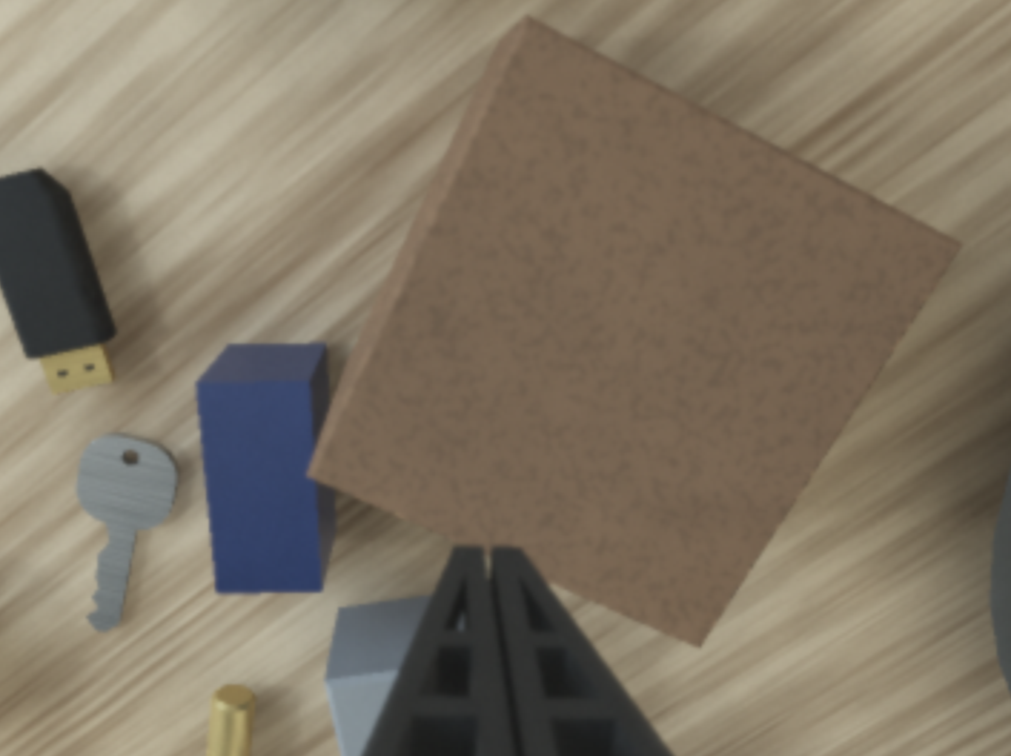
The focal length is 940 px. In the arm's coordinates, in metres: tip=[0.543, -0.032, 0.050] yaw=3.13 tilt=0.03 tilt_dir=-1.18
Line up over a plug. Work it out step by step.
Plug: at (47, 276)
Spot straight below the gripper: (480, 501)
Offset right in the image ≈ -0.089 m
Offset up in the image ≈ 0.025 m
Image right, in the arm's axes = (cos(yaw), sin(yaw)) = (cos(3.13), sin(3.13)) = (-1.000, 0.012)
Image up, in the arm's axes = (-sin(yaw), cos(yaw)) = (-0.012, -1.000)
Move = offset right × image right + offset up × image up = -0.089 × (-1.000, 0.012) + 0.025 × (-0.012, -1.000) = (0.089, -0.026) m
New position = tip + move = (0.543, -0.032) + (0.089, -0.026) = (0.632, -0.058) m
Length of the move = √(0.089² + (-0.026)²) = 0.093 m
Lined up already (within 0.02 m)? 0.093 ≥ 0.02, so no
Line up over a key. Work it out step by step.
Key: at (124, 508)
Spot straight below the gripper: (480, 501)
Offset right in the image ≈ -0.079 m
Offset up in the image ≈ -0.031 m
Image right, in the arm's axes = (cos(yaw), sin(yaw)) = (cos(3.13), sin(3.13)) = (-1.000, 0.012)
Image up, in the arm's axes = (-sin(yaw), cos(yaw)) = (-0.012, -1.000)
Move = offset right × image right + offset up × image up = -0.079 × (-1.000, 0.012) + (-0.031) × (-0.012, -1.000) = (0.079, 0.030) m
New position = tip + move = (0.543, -0.032) + (0.079, 0.030) = (0.622, -0.002) m
Length of the move = √(0.079² + 0.030²) = 0.085 m
Lined up already (within 0.02 m)? 0.085 ≥ 0.02, so no
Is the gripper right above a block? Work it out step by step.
Block: at (267, 468)
Spot straight below the gripper: (480, 501)
Offset right in the image ≈ -0.040 m
Offset up in the image ≈ -0.009 m, after correcting for the viewing angle (in raw pixels, the point is above the landing spot)
Image right, in the arm's axes = (cos(yaw), sin(yaw)) = (cos(3.13), sin(3.13)) = (-1.000, 0.012)
Image up, in the arm's axes = (-sin(yaw), cos(yaw)) = (-0.012, -1.000)
Move = offset right × image right + offset up × image up = -0.040 × (-1.000, 0.012) + (-0.009) × (-0.012, -1.000) = (0.040, 0.009) m
New position = tip + move = (0.543, -0.032) + (0.040, 0.009) = (0.583, -0.023) m
Length of the move = √(0.040² + 0.009²) = 0.041 m
Lined up (within 0.02 m)? 0.041 ≥ 0.02, so no
